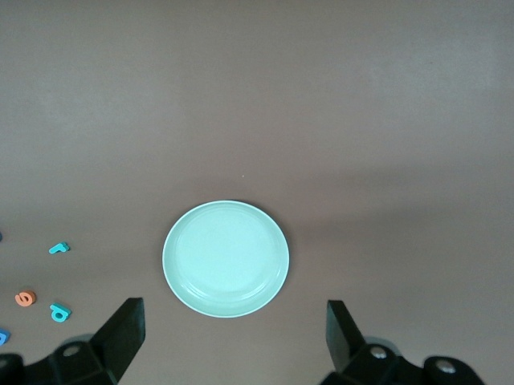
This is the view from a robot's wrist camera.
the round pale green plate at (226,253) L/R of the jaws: left
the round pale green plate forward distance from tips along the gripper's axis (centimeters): 33.6
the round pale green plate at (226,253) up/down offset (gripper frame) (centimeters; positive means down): 7.6
